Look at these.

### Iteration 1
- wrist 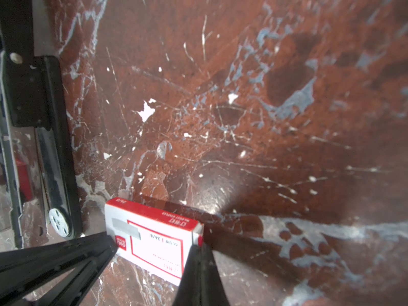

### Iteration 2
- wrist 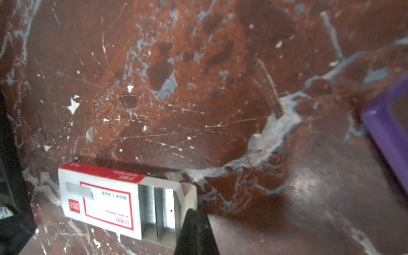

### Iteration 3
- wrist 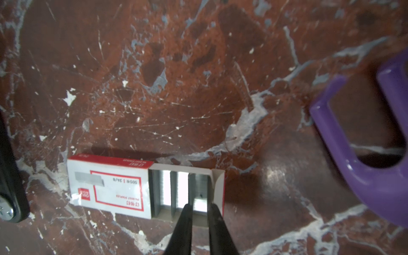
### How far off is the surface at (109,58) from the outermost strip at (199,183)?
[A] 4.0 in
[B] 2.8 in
A

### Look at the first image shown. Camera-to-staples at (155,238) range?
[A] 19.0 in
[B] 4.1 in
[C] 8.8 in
B

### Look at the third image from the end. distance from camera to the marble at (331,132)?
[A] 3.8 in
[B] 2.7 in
B

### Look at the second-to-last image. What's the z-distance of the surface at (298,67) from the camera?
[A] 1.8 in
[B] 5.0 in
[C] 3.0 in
C

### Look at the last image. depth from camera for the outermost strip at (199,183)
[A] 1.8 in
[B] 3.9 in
B

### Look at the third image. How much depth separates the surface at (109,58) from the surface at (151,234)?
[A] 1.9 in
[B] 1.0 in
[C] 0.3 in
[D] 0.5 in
B

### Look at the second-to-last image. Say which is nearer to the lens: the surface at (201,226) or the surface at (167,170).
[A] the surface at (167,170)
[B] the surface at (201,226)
B

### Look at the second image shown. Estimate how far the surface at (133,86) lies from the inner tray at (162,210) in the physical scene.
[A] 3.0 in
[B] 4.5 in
A

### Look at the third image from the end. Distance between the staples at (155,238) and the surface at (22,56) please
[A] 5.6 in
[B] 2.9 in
A

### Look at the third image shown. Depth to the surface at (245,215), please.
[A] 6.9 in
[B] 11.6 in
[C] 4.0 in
C

